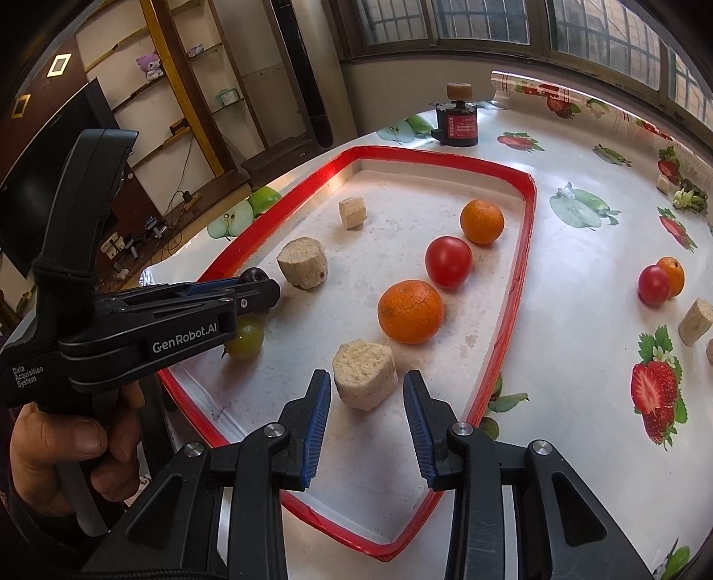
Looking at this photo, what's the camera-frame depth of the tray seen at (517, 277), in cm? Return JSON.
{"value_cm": 14.9}
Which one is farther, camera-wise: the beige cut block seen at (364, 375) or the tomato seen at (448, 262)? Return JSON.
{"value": "tomato"}
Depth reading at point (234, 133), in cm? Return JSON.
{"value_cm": 150.0}
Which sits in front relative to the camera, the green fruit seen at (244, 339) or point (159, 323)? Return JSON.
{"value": "point (159, 323)"}
